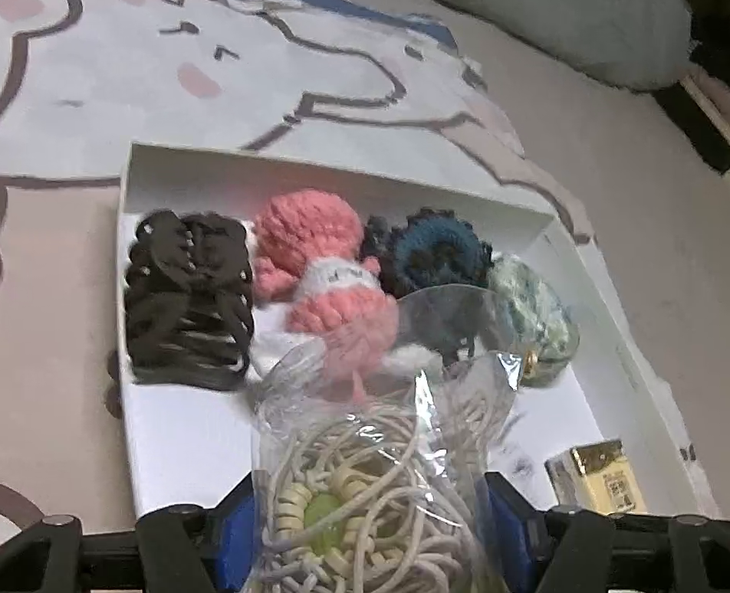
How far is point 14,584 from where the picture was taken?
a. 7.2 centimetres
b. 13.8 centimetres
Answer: a.
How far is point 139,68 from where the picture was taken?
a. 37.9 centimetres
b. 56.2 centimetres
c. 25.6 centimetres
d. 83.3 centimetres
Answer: a.
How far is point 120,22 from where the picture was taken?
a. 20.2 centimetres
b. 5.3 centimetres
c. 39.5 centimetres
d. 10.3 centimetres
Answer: c.
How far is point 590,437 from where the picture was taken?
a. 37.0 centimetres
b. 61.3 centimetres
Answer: a.
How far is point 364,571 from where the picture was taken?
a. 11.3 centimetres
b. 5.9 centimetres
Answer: a.
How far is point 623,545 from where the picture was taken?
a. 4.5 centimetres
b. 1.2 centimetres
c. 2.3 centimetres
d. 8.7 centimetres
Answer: d.
